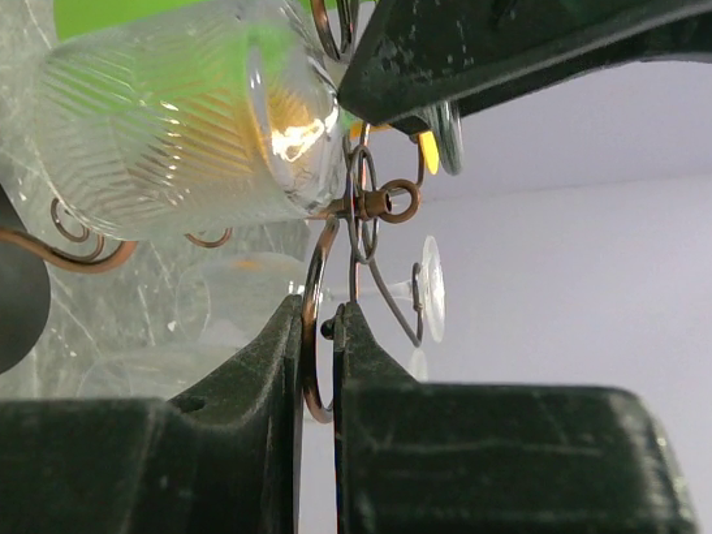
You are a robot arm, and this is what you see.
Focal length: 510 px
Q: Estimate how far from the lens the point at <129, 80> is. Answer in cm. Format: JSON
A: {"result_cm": 12.8}
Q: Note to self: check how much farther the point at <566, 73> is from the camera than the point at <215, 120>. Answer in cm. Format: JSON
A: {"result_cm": 3.2}
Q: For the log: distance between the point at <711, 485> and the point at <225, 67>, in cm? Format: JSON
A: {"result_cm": 68.1}
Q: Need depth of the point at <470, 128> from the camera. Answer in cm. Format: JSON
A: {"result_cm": 74.6}
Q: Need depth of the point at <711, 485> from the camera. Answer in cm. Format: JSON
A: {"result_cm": 57.5}
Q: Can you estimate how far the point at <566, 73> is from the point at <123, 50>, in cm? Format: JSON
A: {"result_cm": 13.2}
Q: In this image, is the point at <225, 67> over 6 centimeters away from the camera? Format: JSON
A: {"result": true}
